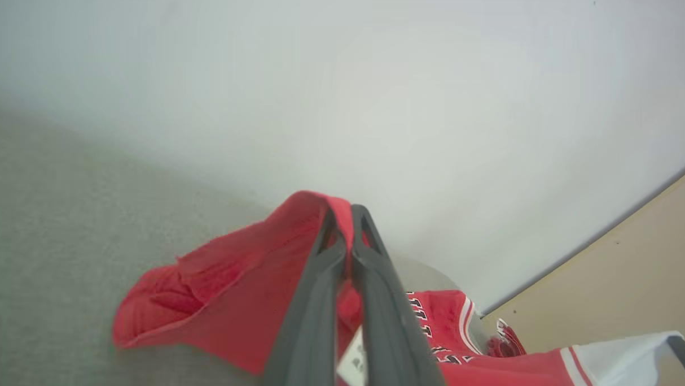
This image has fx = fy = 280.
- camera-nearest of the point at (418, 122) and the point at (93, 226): The point at (93, 226).
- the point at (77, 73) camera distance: 0.361 m.
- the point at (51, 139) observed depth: 0.242 m.
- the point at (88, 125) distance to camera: 0.398 m.
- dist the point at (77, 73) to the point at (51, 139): 0.192 m.
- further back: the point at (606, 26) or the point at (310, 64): The point at (606, 26).
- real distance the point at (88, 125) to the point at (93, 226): 0.303 m.
